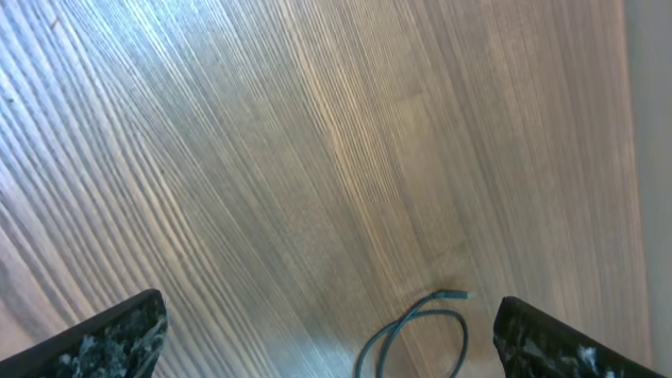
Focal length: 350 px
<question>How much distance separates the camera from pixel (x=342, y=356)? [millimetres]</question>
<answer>About 328 mm.</answer>
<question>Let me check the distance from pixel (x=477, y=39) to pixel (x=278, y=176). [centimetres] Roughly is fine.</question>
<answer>About 23 cm.</answer>
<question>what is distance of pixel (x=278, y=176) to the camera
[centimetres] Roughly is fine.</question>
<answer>About 27 cm.</answer>
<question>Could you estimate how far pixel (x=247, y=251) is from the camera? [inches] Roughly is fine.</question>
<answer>About 11 in.</answer>
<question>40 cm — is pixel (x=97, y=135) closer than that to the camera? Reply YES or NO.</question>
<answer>YES.</answer>
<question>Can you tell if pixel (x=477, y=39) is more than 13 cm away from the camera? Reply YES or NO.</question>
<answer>YES.</answer>
